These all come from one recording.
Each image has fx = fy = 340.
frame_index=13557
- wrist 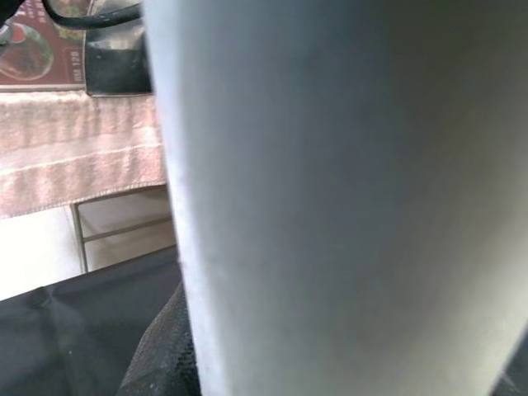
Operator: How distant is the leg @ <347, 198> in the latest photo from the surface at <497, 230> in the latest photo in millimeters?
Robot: roughly 31 mm
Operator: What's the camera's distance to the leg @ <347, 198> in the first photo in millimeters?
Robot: roughly 64 mm
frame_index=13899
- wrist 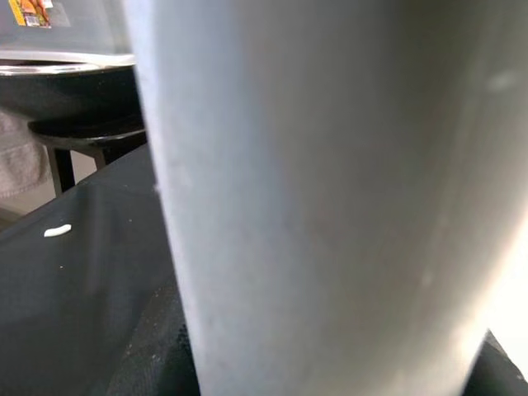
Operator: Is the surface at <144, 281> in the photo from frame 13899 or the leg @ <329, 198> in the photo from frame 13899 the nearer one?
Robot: the leg @ <329, 198> in the photo from frame 13899
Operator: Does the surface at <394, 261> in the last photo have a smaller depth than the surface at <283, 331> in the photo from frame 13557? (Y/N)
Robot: Y
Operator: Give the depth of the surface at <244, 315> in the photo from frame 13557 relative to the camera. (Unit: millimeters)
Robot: roughly 77 mm
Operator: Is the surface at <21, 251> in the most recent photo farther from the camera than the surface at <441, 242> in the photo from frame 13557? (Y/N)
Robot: Y
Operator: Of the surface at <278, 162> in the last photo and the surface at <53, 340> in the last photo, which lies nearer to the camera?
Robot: the surface at <278, 162> in the last photo
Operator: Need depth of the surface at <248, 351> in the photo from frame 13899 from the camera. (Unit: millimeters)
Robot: roughly 61 mm
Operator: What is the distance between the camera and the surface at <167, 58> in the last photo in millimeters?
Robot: roughly 46 mm
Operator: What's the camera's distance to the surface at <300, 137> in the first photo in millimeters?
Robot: roughly 62 mm
